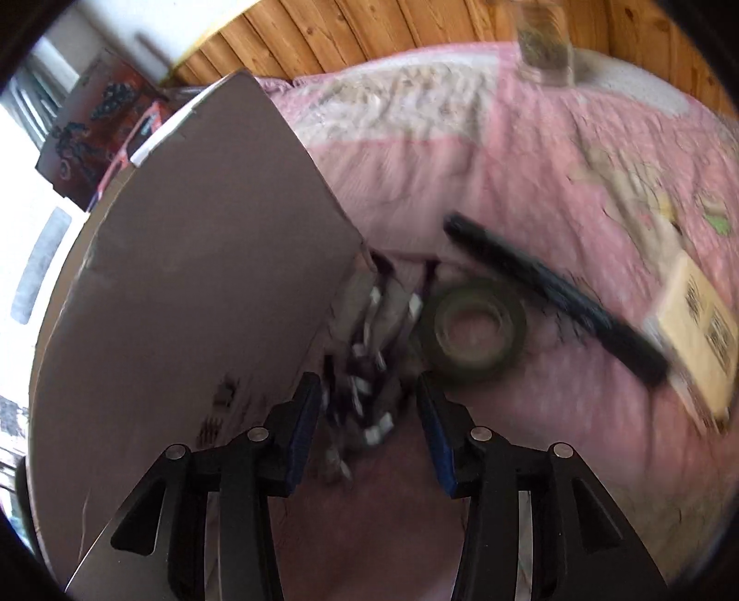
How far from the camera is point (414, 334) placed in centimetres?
12.8

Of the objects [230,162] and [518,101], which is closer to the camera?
[230,162]

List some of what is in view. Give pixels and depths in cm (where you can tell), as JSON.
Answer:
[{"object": "small tan box", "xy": [697, 323]}, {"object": "dark tape roll", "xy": [473, 331], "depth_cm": 12.1}, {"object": "black pen", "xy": [554, 287], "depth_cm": 10.4}]

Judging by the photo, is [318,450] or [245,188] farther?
[318,450]

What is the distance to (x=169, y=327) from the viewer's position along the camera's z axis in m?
0.079

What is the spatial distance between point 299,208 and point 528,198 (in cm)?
12.7

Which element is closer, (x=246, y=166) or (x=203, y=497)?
(x=203, y=497)

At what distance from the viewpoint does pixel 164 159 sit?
0.209 ft

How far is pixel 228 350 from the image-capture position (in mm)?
104

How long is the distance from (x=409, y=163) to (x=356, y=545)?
234 millimetres

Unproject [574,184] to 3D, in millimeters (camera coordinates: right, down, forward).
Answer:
(129, -75, 129)

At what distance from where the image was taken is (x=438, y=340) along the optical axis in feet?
0.403

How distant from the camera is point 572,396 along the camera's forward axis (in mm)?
92

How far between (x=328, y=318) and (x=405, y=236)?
64 mm

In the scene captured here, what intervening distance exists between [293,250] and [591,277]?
14.4cm

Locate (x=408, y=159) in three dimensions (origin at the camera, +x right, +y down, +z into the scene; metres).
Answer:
(0.032, -0.109, 0.190)

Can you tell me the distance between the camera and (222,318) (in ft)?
0.324

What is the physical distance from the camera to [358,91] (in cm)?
29.4
